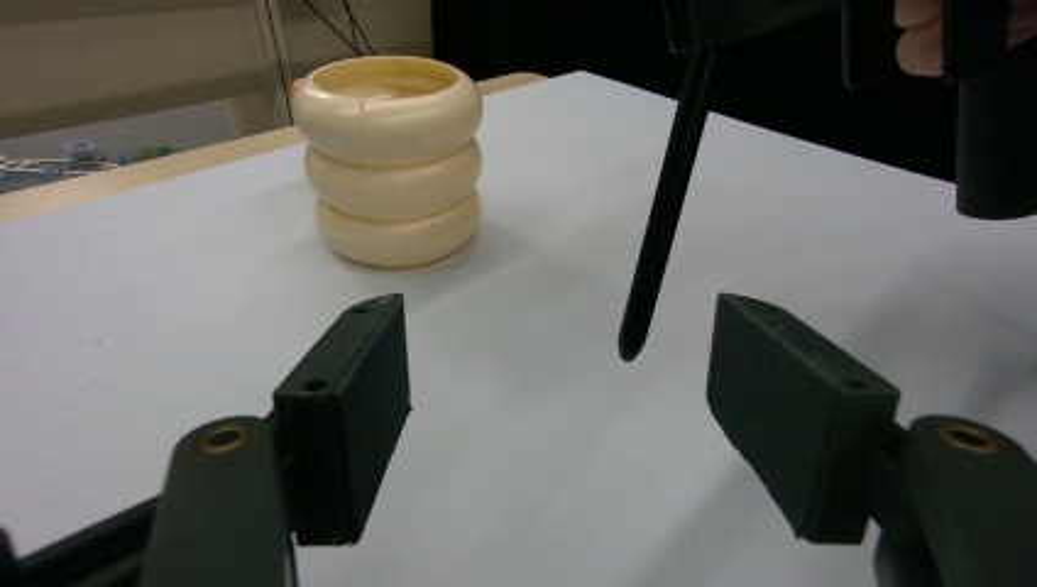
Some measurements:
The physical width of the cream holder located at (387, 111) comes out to 9.5 cm.
